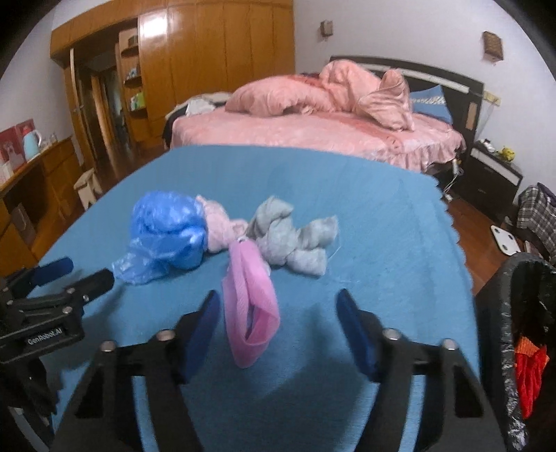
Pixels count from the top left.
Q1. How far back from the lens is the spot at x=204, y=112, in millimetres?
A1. Its depth is about 1228 millimetres.

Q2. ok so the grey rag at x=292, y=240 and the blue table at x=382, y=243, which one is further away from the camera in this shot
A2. The blue table is further.

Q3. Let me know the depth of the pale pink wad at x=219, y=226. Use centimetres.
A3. 18.5 centimetres, roughly.

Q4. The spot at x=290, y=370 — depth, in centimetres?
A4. Roughly 11.8 centimetres.

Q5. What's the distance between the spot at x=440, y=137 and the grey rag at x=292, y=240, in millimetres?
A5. About 1447 millimetres apart.

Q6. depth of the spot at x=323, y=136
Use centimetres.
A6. It's roughly 65.4 centimetres from the lens.

